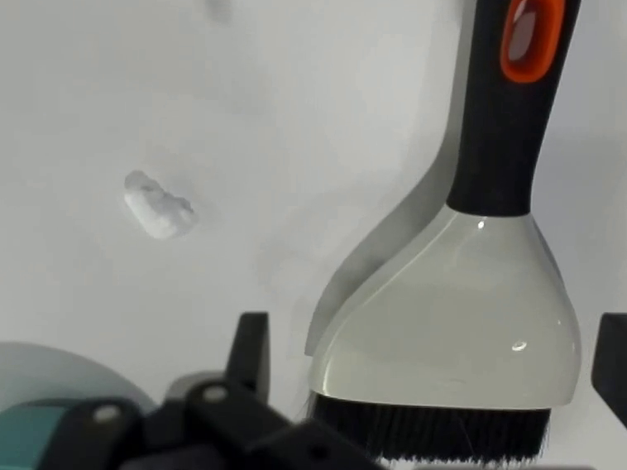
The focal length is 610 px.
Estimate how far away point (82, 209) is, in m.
0.301
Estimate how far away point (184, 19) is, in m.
0.248
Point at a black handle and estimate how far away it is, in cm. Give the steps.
Location: (511, 88)
Edges: (467, 82), (554, 95)
Size in pixels = √((554 − 467)² + (95 − 82)²) = 88 px
Physical size ≈ 3.3 cm
Depth = focal length × physical size ÷ size in pixels = 610 × 3.3 ÷ 88 = 22.9 cm
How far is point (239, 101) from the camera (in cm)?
26.7
